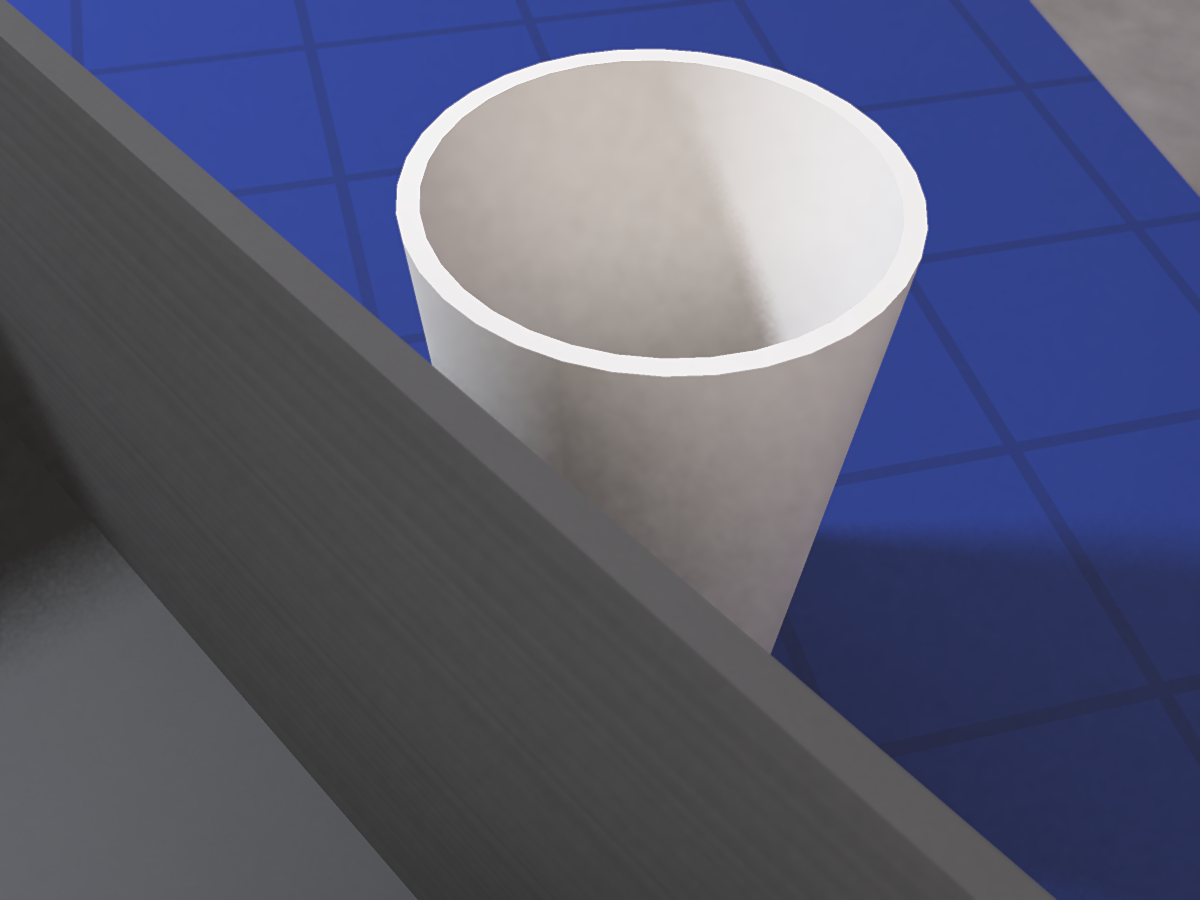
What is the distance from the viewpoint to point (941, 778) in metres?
0.246

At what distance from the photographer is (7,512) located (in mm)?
278

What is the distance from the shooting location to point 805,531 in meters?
0.217

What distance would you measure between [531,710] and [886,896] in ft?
0.158

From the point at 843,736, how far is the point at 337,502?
0.073 metres

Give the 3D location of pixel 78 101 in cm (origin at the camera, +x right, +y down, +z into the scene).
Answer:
(-5.9, -3.9, 16.6)

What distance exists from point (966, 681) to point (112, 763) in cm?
14.5

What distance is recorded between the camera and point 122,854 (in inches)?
9.08

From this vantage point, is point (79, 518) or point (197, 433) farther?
point (79, 518)

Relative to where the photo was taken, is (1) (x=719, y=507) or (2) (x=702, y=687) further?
(1) (x=719, y=507)

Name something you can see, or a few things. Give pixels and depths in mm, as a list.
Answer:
- cup [669,265]: 240 mm

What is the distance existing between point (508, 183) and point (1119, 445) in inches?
5.82

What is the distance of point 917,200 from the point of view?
0.196 m

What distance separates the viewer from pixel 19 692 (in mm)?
251

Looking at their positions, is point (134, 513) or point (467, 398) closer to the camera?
point (467, 398)

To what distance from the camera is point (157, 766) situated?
0.241 metres

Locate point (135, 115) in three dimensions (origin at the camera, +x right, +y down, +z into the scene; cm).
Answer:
(-5.2, -3.7, 16.5)

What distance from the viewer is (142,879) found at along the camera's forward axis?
228 mm
